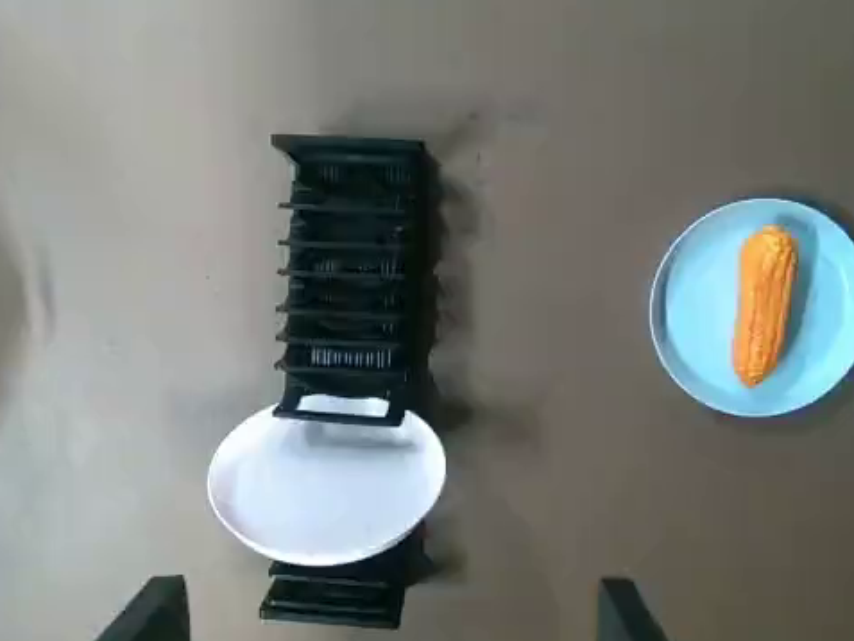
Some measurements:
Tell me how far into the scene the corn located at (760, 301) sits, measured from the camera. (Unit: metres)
Around 0.560 m.

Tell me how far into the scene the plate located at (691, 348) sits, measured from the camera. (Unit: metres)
Around 0.606 m.

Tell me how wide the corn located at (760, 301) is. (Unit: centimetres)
Around 4.0 cm.

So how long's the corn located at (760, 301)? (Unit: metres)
Around 0.131 m.

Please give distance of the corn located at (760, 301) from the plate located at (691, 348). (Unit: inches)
Around 2.8 in.

